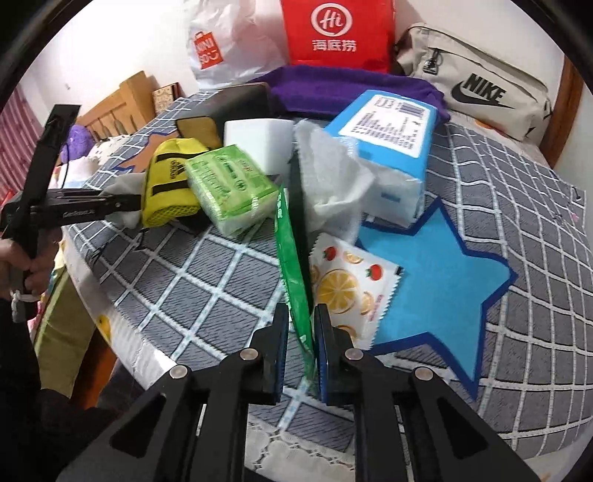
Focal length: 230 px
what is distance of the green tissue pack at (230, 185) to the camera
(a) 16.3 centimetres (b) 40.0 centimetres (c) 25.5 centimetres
a
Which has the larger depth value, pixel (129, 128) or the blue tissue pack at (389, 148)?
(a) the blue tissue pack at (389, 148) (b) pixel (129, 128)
b
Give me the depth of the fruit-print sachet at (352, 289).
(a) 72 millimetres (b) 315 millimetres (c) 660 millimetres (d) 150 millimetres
d
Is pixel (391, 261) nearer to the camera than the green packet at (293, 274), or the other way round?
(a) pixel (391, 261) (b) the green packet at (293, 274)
b
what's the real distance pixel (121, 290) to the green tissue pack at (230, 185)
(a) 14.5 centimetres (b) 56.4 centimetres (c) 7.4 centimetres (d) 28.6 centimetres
a
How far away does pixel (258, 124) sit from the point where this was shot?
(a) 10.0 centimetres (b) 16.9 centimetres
b
